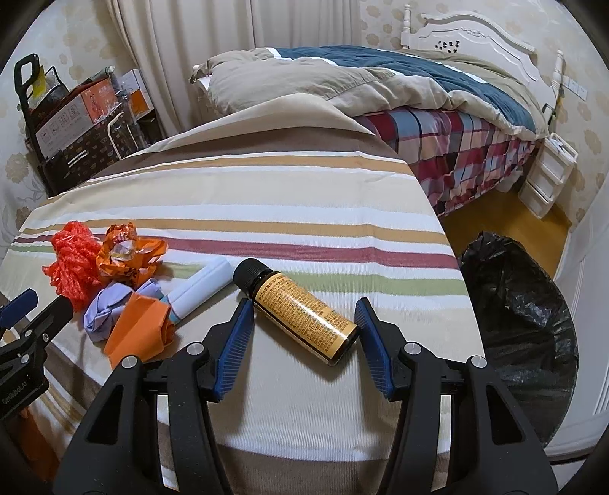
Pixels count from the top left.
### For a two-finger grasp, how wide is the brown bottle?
around 21 millimetres

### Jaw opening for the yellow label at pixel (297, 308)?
around 19 millimetres

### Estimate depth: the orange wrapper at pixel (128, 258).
around 116 millimetres

